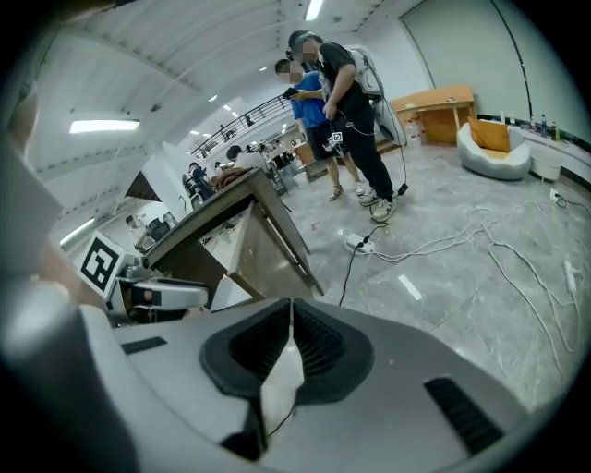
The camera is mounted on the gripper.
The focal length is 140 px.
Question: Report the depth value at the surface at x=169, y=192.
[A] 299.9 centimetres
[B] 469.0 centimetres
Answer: A

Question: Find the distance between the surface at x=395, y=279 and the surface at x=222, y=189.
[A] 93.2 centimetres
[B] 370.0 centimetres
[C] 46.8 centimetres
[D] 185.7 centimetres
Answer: A

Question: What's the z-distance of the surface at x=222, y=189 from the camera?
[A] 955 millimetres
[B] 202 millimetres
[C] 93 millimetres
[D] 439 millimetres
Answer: D

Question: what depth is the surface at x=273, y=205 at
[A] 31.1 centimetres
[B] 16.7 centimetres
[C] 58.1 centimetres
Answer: C

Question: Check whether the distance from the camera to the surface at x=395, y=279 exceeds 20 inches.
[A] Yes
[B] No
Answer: A

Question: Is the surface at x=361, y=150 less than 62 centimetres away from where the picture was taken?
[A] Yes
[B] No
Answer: B

